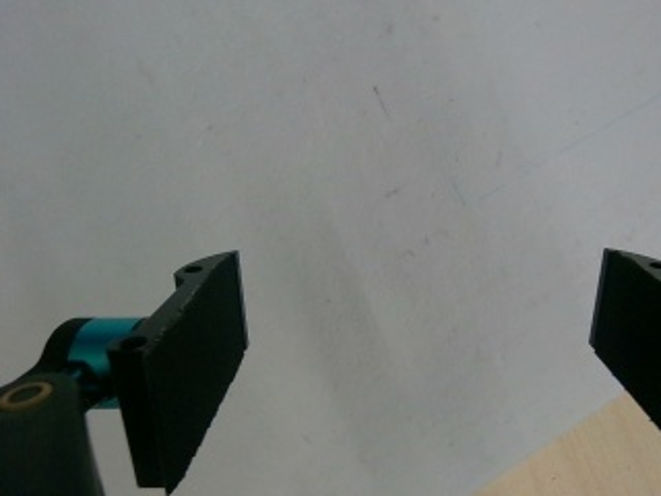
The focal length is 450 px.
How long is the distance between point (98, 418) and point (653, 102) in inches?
11.62

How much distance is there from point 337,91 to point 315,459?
0.530ft

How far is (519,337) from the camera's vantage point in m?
0.21

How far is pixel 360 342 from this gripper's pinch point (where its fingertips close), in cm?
9.5

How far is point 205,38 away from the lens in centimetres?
18.8

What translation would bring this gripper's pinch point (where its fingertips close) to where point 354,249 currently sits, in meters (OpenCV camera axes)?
(-0.008, -0.008, 0.087)

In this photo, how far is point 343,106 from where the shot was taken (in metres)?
0.20

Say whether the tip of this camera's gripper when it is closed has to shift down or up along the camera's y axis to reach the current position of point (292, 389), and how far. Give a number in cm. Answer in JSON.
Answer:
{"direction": "down", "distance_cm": 5.3}

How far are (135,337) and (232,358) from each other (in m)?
0.03

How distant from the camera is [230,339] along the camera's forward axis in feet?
0.32

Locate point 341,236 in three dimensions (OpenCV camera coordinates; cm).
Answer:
(0.5, -0.5, 19.7)

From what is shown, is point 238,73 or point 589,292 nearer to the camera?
point 238,73

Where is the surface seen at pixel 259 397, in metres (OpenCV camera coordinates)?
(-0.030, 0.064, 0.196)

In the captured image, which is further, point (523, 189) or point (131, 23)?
point (523, 189)

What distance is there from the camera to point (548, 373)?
0.21m

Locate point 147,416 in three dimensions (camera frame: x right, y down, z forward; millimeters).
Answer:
(-26, 24, 65)

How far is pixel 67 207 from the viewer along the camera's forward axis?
185mm

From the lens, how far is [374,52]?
0.20 metres

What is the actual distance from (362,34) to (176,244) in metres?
0.12

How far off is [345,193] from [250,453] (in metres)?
0.12

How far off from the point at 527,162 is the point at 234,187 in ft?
0.44

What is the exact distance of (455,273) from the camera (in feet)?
0.67

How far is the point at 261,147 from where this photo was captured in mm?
192

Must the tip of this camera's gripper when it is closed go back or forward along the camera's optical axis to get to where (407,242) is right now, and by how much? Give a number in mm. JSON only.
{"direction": "forward", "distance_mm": 89}
